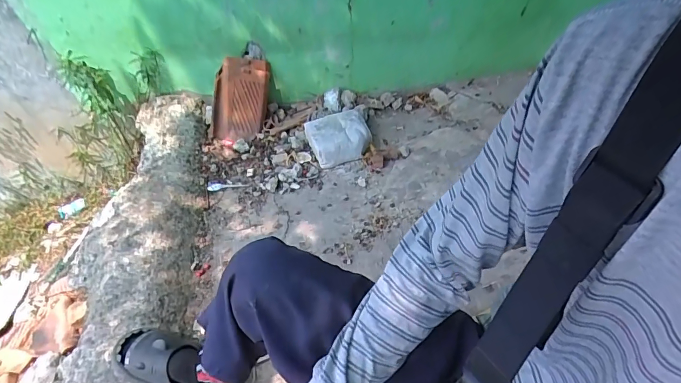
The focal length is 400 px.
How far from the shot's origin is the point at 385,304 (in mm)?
462

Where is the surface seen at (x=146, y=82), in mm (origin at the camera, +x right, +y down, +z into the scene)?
(-858, -481, 1757)

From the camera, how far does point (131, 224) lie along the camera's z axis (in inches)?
49.91

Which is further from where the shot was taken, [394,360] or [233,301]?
[233,301]

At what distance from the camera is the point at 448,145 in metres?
1.542

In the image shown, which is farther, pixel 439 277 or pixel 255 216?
pixel 255 216

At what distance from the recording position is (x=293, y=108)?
1809 millimetres

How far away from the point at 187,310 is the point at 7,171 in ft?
5.436

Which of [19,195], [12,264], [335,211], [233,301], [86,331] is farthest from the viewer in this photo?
[19,195]

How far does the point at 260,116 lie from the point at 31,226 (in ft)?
4.212

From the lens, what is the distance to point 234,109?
167.8 centimetres

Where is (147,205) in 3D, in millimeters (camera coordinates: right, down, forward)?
(-641, 46, 1323)

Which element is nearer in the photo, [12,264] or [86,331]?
[86,331]

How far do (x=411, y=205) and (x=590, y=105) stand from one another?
108.5cm

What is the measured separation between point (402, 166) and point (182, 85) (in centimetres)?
122.0

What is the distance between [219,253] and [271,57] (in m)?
0.935

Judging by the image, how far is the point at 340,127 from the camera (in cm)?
153.6

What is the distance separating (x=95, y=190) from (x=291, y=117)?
1186 mm

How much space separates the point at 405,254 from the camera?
19.27 inches

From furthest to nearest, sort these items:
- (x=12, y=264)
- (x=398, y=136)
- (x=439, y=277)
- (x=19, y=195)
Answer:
1. (x=19, y=195)
2. (x=12, y=264)
3. (x=398, y=136)
4. (x=439, y=277)

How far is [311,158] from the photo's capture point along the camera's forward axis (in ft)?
5.063

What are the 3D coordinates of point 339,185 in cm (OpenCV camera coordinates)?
(-0.5, -2.3, 144.5)

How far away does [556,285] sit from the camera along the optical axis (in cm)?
26.9
